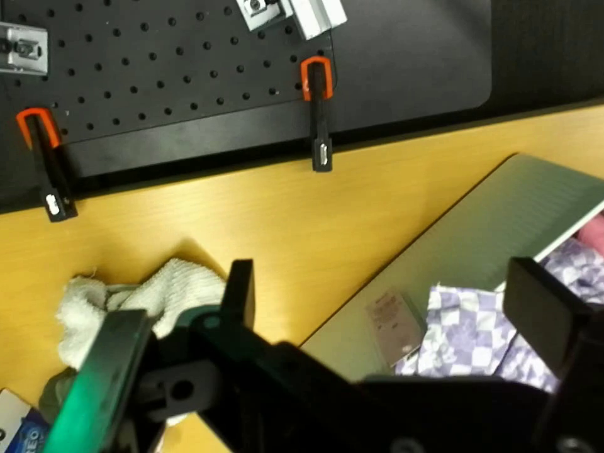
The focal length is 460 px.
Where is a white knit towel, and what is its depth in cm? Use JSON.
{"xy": [184, 287], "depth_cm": 47.9}
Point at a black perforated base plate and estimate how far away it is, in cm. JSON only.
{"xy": [159, 61], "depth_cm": 42.3}
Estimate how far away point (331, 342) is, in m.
0.506
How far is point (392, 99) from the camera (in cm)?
45.7
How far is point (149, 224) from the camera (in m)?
0.492
